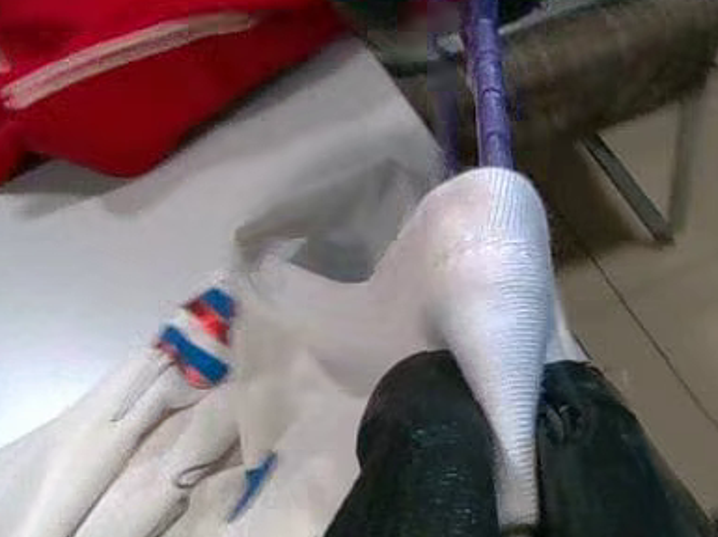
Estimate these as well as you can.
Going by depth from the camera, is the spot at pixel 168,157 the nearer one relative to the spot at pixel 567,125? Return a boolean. true
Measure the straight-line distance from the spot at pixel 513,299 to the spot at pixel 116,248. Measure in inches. 11.6
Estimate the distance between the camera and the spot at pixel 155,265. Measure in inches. 13.1
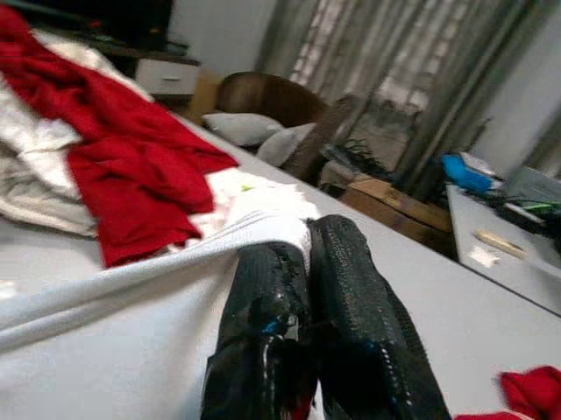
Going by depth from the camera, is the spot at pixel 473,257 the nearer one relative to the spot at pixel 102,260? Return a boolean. false
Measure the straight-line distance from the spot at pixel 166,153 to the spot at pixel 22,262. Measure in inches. 8.0
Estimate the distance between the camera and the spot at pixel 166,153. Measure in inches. 18.2
